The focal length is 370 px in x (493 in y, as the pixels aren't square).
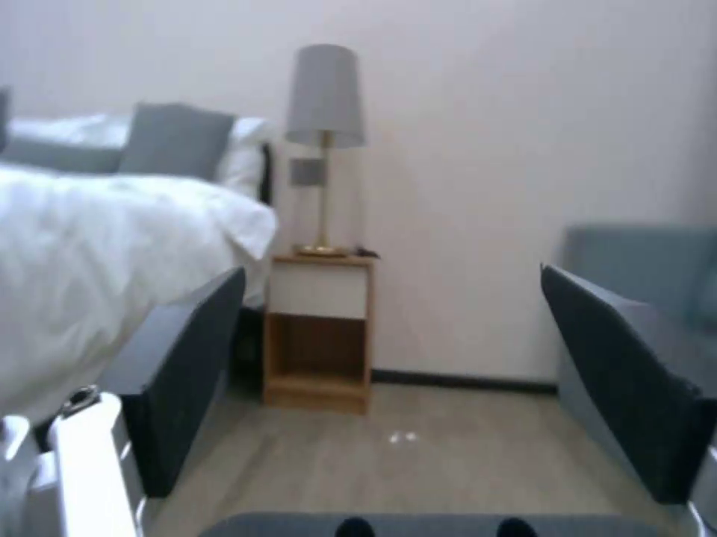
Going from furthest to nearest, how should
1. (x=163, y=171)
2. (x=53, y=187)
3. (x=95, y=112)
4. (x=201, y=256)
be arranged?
(x=95, y=112) → (x=163, y=171) → (x=201, y=256) → (x=53, y=187)

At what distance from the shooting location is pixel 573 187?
1577mm

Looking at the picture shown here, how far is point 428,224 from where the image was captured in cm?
164.2

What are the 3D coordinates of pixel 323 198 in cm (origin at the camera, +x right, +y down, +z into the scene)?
(-15.6, -22.9, 149.5)

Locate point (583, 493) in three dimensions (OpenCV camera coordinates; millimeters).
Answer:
(608, 451, 997)

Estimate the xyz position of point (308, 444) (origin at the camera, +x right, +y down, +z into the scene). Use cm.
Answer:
(-16.6, 40.6, 115.7)

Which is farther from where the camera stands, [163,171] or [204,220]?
[163,171]

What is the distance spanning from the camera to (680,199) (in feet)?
5.065

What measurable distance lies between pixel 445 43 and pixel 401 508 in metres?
1.388

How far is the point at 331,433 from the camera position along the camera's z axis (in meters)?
1.225

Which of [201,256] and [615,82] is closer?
[201,256]

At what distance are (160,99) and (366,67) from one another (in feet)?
3.190

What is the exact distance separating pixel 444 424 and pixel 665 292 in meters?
0.924

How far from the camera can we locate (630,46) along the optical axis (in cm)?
152.0

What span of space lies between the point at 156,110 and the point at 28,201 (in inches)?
39.43

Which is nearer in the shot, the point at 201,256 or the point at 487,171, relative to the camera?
the point at 201,256

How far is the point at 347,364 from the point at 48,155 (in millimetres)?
1319

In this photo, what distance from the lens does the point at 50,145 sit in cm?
141.3

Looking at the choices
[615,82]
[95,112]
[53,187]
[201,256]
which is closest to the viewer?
[53,187]

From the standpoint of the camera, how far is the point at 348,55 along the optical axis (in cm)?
138.2

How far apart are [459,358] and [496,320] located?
20.5 centimetres

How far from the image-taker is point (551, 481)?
40.97 inches

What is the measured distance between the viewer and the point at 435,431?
1.286 m
